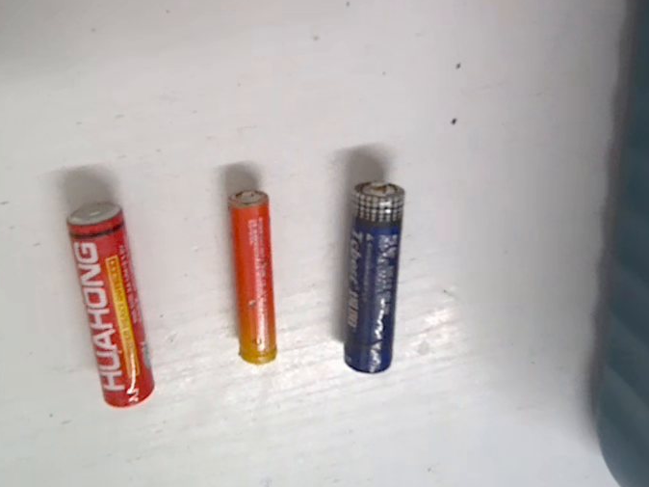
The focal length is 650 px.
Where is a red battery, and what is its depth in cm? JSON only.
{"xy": [99, 232], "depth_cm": 14.9}
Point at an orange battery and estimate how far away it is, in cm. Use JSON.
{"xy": [246, 204], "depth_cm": 15.8}
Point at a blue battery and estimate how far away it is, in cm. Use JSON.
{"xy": [375, 236], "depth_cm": 16.2}
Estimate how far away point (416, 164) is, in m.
0.172
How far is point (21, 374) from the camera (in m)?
0.169
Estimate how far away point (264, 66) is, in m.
0.157
